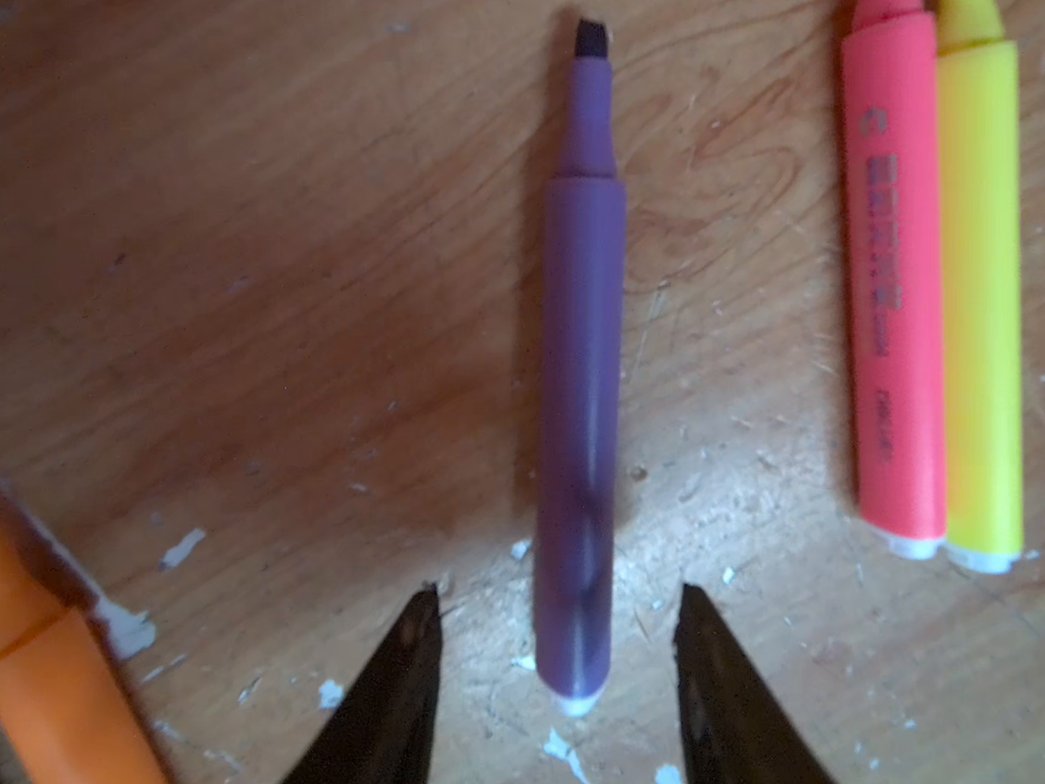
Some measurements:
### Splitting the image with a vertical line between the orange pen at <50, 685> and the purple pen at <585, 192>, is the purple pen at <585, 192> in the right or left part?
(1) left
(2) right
2

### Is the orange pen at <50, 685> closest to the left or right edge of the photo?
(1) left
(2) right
1

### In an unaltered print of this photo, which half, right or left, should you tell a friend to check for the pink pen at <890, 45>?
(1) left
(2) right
2

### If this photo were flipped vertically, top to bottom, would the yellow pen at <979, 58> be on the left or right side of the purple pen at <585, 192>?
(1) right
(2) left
1

